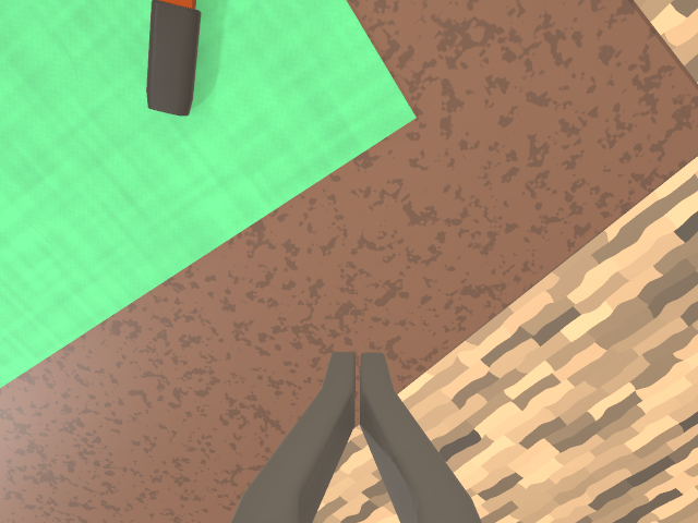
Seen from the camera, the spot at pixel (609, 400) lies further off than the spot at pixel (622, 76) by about 104 centimeters.
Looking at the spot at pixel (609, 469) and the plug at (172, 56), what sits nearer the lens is the plug at (172, 56).
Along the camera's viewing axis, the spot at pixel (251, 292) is 23 centimeters out.
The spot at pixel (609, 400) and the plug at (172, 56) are 132 centimeters apart.
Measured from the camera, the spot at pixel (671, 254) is 107 centimeters away.
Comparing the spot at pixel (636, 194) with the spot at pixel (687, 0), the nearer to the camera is the spot at pixel (636, 194).
